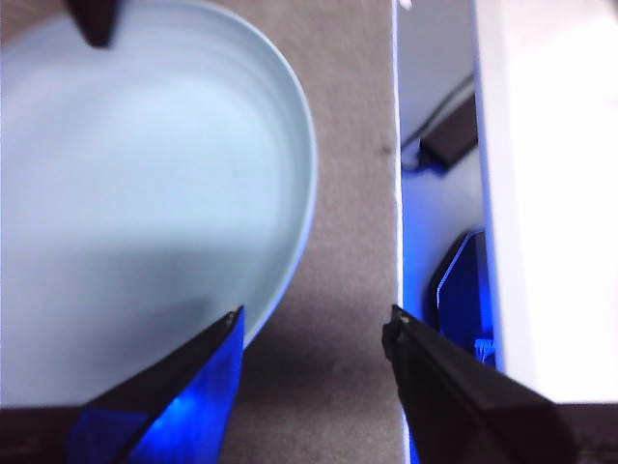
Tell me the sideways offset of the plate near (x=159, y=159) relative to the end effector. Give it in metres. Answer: left by 0.082
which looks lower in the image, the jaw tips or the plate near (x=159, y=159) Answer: the jaw tips
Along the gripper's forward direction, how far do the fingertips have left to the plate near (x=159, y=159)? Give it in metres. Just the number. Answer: 0.115
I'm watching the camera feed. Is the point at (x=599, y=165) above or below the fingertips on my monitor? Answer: above
